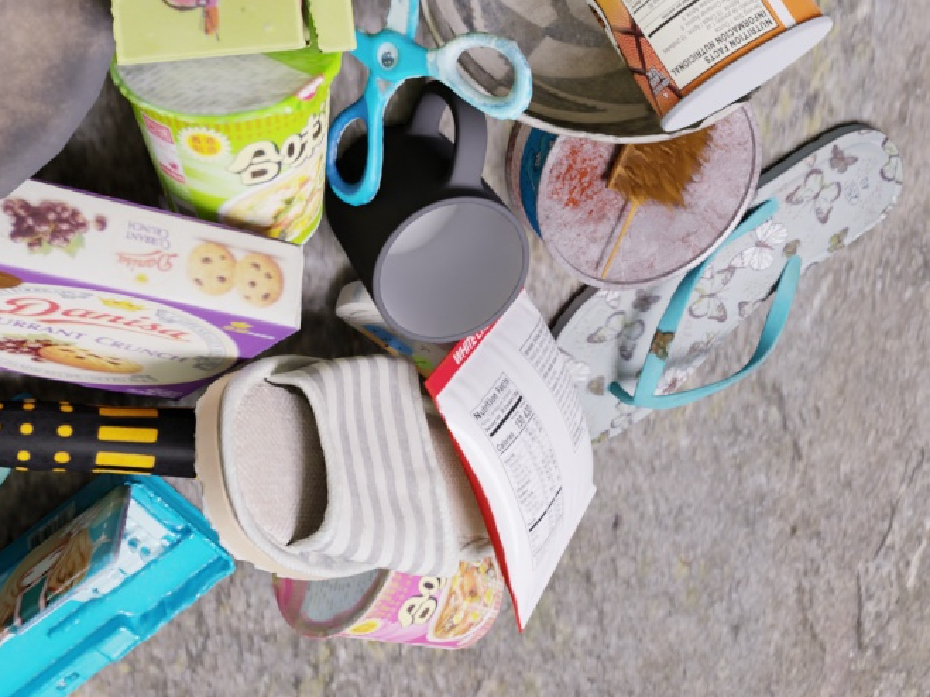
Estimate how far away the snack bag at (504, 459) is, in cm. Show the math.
Edges: (528, 294), (519, 628)
Real size across the view ≈ 17.7 cm
Size in the image = √((528 − 519)² + (628 − 294)²) = 334 px
Focal length ≈ 1290 px
Distance from the camera = focal length × real size / size in the image = 1290 × 17.7 / 334 = 68.4 cm
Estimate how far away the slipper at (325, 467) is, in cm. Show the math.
Edges: (196, 473), (465, 473)
Real size across the view ≈ 13.4 cm
Size in the image = 465 − 196 = 269 px
Distance from the camera = focal length × real size / size in the image = 1290 × 13.4 / 269 = 64.3 cm
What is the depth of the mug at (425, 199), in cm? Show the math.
Edges: (385, 129), (493, 322)
Real size across the view ≈ 10.8 cm
Size in the image = √((493 − 385)² + (322 − 129)²) = 221 px
Distance from the camera = focal length × real size / size in the image = 1290 × 10.8 / 221 = 63.0 cm
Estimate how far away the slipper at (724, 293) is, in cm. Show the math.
Edges: (578, 386), (901, 172)
Real size across the view ≈ 22.4 cm
Size in the image = √((901 − 578)² + (386 − 172)²) = 387 px
Distance from the camera = focal length × real size / size in the image = 1290 × 22.4 / 387 = 74.7 cm
